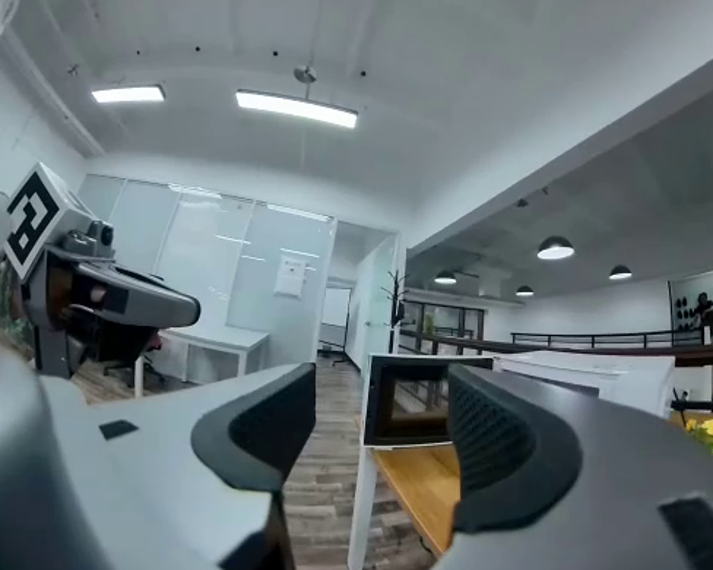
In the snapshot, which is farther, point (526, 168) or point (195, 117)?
point (195, 117)

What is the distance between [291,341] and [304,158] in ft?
8.180

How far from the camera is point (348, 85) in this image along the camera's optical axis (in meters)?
2.042

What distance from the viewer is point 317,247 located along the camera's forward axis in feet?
9.127

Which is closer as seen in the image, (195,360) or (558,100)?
(558,100)

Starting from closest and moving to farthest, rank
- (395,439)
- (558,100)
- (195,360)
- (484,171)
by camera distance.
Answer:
(395,439) → (558,100) → (484,171) → (195,360)

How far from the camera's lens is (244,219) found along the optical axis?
264.8 centimetres

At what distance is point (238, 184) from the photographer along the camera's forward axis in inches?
104.71

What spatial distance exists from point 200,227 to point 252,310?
1.288 meters

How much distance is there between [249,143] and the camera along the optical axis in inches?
108.00

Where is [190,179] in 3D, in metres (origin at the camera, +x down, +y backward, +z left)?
(-1.411, -2.540, 2.368)

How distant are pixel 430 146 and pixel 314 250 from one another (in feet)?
7.381

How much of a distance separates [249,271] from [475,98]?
329.6 centimetres

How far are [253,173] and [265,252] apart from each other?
1.162 metres

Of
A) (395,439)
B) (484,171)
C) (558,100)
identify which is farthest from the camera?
(484,171)

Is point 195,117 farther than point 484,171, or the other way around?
point 195,117

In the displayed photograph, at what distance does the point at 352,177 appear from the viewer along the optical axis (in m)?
2.973

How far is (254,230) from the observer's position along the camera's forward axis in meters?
2.652

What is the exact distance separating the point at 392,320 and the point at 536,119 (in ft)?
7.992

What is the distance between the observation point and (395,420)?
1.695ft

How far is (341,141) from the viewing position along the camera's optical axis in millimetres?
2961

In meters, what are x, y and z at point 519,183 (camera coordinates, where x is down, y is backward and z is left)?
(-0.714, -1.229, -1.161)

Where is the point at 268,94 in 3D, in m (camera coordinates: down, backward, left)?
(-1.689, -1.528, 0.851)
